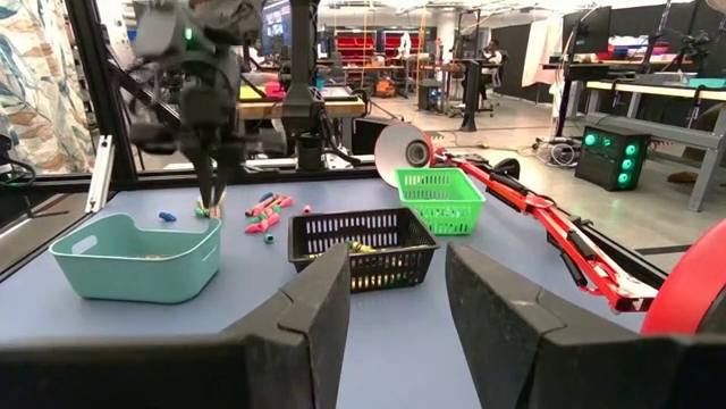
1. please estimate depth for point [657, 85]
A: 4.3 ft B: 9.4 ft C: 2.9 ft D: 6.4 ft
B
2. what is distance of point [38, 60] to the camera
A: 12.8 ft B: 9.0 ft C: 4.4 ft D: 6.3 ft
B
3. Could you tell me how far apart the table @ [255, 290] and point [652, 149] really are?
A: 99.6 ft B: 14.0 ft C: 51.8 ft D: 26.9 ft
B
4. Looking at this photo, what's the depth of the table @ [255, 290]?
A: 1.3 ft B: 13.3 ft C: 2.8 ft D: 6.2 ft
A
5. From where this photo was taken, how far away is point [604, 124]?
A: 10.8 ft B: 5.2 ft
A
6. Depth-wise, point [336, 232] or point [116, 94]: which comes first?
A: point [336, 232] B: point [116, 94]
A
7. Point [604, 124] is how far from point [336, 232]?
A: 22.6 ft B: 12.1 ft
B
